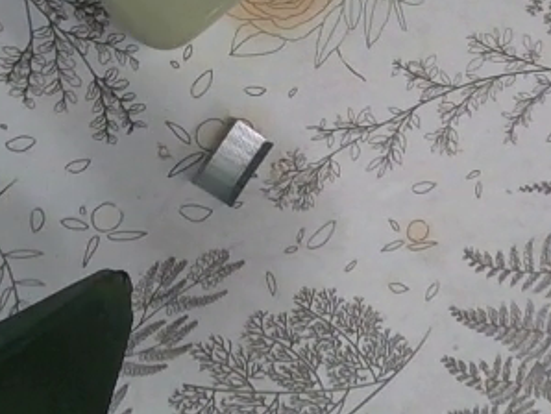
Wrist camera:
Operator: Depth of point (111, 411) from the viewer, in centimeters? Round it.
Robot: 22 cm
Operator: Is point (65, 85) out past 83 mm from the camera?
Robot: yes
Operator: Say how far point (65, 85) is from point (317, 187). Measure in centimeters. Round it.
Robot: 8 cm
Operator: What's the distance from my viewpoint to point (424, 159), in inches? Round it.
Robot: 9 in
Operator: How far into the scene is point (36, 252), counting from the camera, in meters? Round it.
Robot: 0.20 m
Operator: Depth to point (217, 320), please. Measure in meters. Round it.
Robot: 0.22 m
